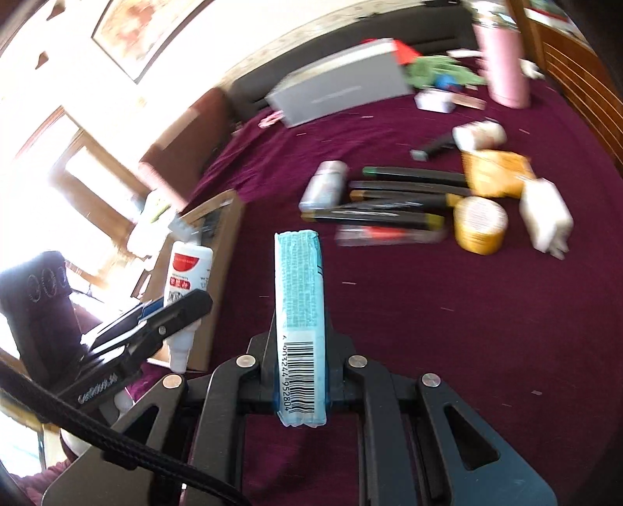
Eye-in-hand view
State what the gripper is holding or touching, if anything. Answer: The gripper is holding a thin light-blue and white packet with a barcode on it.
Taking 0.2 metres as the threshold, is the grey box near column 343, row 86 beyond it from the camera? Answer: Yep.
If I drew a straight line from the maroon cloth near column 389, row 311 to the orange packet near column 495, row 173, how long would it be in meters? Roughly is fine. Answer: Around 0.18 metres.
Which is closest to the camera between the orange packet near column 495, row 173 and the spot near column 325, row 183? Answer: The orange packet.
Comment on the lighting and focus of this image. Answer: Bright light overexposes the upper left, while the objects farther back on the table look somewhat blurry.
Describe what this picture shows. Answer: A black gripper holds a slim packet above a maroon cloth scattered with markers, bottles, a grey box and other small items, with a bright room in the background.
